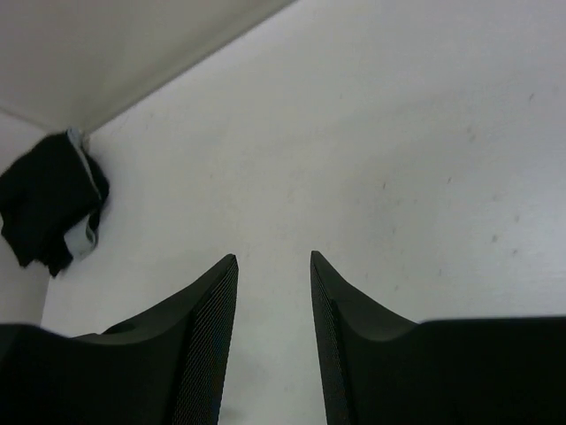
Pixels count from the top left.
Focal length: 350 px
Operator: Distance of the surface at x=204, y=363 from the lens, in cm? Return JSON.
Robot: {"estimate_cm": 8.9}
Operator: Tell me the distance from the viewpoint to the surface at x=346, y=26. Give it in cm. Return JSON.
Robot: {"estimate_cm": 37.1}
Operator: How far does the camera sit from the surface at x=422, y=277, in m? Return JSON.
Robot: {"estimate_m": 0.264}
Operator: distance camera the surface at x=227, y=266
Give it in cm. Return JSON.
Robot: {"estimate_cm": 13.1}
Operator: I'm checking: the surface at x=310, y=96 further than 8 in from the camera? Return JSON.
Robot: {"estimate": true}
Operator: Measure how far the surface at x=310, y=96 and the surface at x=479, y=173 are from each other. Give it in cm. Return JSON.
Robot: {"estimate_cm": 19.4}
